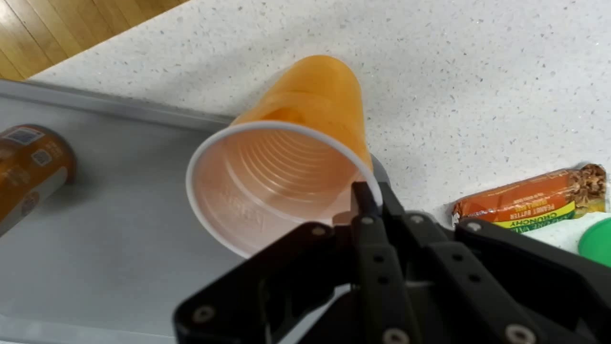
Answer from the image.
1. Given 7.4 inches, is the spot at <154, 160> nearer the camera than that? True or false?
false
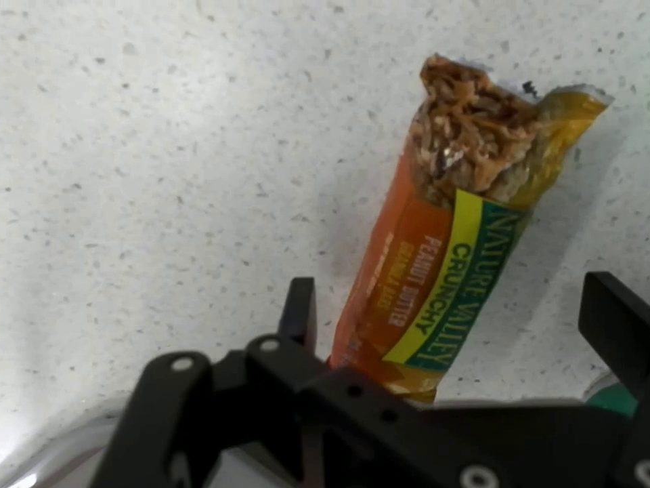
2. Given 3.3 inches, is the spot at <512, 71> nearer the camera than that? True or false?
false
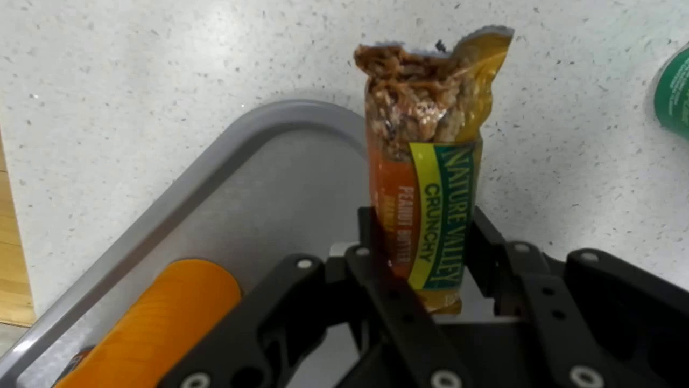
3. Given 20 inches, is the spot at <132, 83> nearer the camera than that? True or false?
true
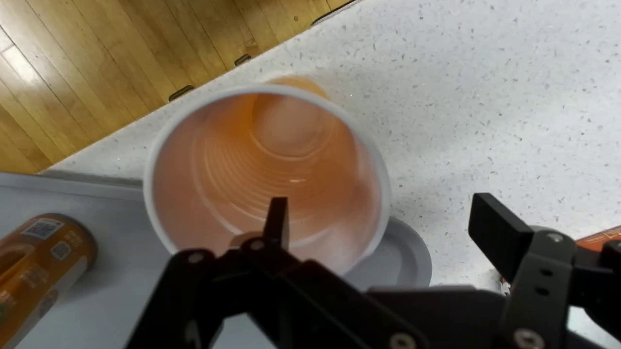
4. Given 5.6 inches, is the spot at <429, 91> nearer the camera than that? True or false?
false
